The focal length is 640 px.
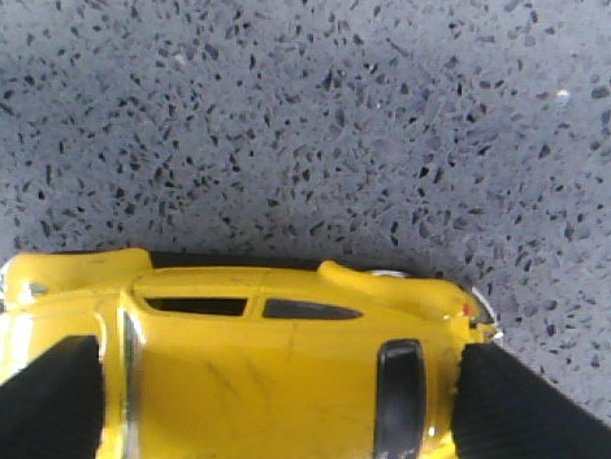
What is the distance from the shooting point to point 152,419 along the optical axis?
11.3 cm

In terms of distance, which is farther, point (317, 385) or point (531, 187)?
point (531, 187)

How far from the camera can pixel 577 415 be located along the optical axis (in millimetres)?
89

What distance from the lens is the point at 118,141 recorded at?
0.149 m

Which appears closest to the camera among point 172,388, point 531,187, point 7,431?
point 7,431

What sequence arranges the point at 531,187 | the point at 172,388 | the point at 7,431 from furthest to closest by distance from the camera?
1. the point at 531,187
2. the point at 172,388
3. the point at 7,431

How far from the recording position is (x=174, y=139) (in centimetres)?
14.8

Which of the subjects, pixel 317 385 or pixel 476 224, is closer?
pixel 317 385

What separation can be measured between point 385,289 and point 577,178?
0.173 ft

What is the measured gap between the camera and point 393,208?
0.483 feet

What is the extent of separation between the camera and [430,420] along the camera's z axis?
0.381 ft

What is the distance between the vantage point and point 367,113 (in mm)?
145

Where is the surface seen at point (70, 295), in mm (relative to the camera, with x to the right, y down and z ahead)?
(-45, 13, 121)

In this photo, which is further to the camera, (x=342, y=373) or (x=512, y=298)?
(x=512, y=298)

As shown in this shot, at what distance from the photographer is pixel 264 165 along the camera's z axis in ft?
0.485

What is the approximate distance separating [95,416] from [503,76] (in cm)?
10.9

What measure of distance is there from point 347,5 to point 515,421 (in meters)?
0.094

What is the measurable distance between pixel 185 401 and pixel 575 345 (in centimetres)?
9.0

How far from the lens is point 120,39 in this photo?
0.481 feet

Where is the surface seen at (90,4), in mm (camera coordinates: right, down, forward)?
(-49, -52, 146)

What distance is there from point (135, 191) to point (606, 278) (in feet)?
0.357

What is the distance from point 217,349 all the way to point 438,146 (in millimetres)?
69

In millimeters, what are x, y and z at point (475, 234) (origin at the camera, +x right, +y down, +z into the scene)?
(38, 1, 147)
